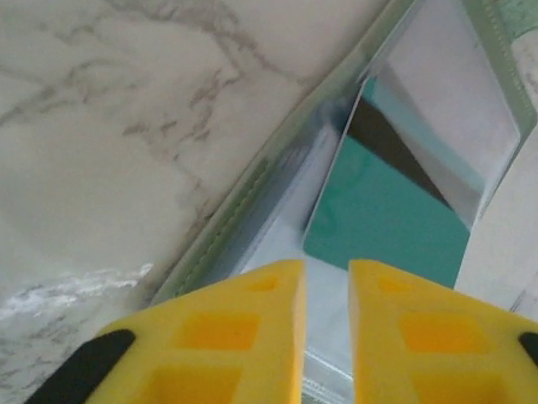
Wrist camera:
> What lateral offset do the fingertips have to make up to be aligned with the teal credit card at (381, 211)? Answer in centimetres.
1.6 cm right
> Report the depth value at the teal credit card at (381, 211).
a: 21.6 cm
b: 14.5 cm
b
